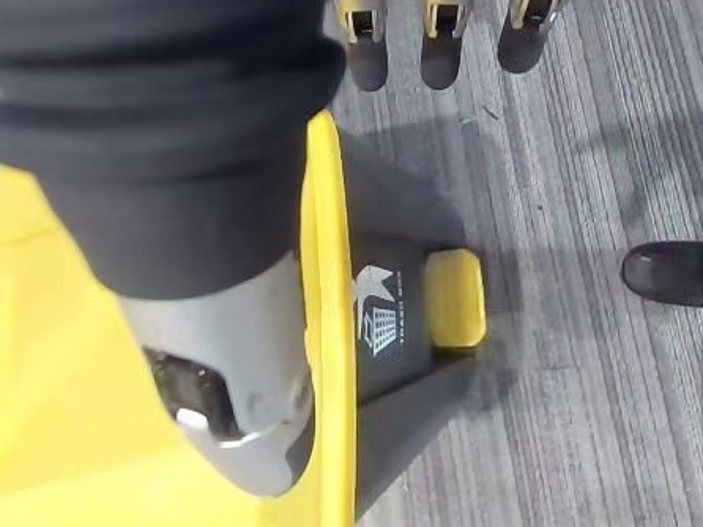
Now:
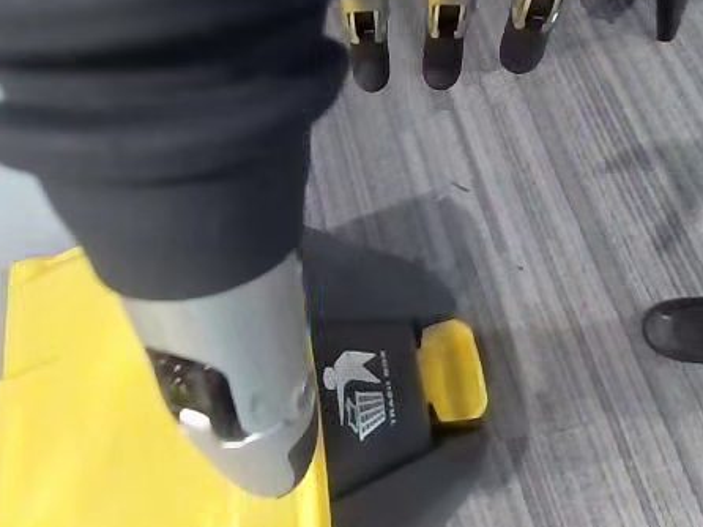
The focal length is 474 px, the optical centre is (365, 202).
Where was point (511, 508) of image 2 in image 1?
[490, 433]
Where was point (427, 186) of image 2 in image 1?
[454, 108]
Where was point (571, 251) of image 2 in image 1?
[597, 196]
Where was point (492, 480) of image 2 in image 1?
[475, 404]
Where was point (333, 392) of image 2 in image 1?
[355, 304]
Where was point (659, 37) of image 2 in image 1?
out of view
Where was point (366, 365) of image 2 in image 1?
[384, 282]
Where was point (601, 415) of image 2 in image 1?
[595, 359]
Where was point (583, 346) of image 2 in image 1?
[591, 292]
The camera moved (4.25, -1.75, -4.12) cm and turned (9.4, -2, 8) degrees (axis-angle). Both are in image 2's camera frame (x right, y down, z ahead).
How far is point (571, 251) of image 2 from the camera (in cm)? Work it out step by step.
In image 1: (597, 196)
Lens distortion: small
Without the rotation = (597, 196) rotated by (-9.4, 2, -8) degrees = (622, 240)
Disparity in x = 622 - 571 = 51 px
Pixels from centre = 622 - 365 = 257 px
Depth = (focal length * move right - pixels from centre * move ahead) / disparity = (474 * 4.25 - 257 * (-4.12)) / 51 = (2014.5 - (-1058.84)) / 51 = 3073.34 / 51 = 60.3 cm
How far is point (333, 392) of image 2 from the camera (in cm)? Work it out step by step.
In image 1: (355, 304)
Lens distortion: small
Without the rotation = (355, 304) rotated by (-9.4, 2, -8) degrees = (392, 388)
Disparity in x = 392 - 333 = 59 px
Pixels from centre = 392 - 365 = 27 px
Depth = (focal length * move right - pixels from centre * move ahead) / disparity = (474 * 4.25 - 27 * (-4.12)) / 59 = (2014.5 - (-111.24)) / 59 = 2125.74 / 59 = 36.0 cm
